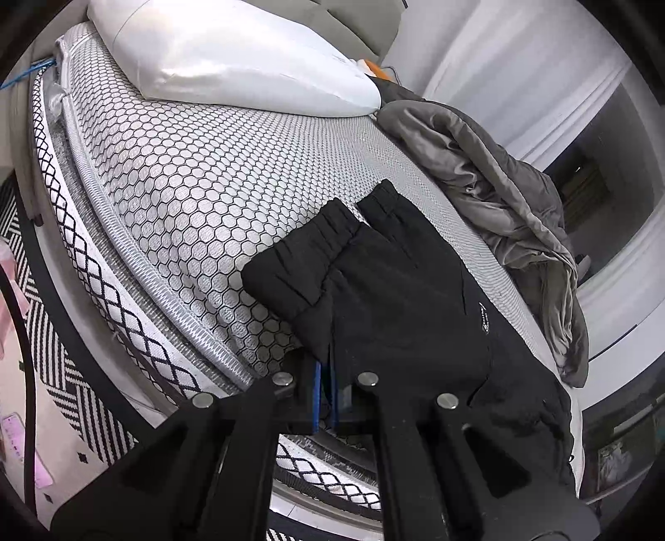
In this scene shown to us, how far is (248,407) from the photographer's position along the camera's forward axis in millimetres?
65

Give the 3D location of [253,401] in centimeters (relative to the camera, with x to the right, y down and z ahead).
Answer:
(-2.2, 4.2, 6.8)

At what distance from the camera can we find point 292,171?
25.3 cm

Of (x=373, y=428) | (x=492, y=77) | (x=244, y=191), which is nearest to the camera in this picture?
(x=373, y=428)

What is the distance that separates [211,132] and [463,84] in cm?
196.3

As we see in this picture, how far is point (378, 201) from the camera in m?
0.323

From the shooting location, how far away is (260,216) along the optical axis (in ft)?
0.596

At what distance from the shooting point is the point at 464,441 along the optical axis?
49mm

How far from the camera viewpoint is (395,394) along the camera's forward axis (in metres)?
0.071

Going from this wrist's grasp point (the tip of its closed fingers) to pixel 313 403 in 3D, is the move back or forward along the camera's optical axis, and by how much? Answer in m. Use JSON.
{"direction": "back", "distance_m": 0.057}

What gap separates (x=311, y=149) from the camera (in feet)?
1.047

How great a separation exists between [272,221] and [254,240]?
0.030 metres

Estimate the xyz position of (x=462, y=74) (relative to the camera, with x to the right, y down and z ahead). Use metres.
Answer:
(0.980, -1.354, 1.241)

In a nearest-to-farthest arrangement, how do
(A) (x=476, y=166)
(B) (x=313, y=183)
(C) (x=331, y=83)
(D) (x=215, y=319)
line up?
(D) (x=215, y=319), (B) (x=313, y=183), (C) (x=331, y=83), (A) (x=476, y=166)

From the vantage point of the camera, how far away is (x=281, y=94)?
0.294 metres

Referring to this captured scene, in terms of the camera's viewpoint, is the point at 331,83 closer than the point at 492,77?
Yes

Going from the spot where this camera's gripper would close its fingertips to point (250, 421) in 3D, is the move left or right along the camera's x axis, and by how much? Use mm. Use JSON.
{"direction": "left", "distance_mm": 21}

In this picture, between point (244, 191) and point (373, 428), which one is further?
point (244, 191)

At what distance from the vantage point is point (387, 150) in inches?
23.42

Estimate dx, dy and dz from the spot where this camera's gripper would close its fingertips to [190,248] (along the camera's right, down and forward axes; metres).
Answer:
(-0.079, -0.044, 0.006)

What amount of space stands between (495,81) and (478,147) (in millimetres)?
1409

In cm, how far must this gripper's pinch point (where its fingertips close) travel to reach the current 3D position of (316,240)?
7.9

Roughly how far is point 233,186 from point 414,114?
0.663m

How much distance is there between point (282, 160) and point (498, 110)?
1958 millimetres

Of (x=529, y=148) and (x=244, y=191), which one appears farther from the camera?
(x=529, y=148)

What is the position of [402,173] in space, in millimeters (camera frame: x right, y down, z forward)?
(180, -214, 555)

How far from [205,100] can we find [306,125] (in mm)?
199
